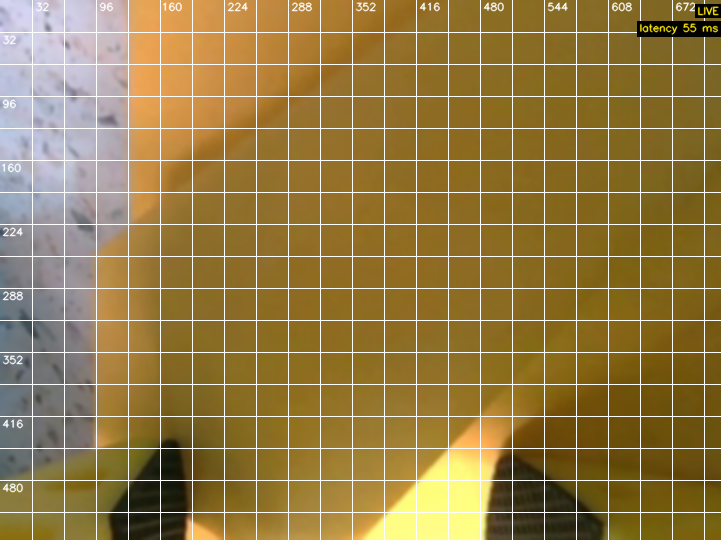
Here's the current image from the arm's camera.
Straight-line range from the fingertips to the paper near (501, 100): 5.0 cm.
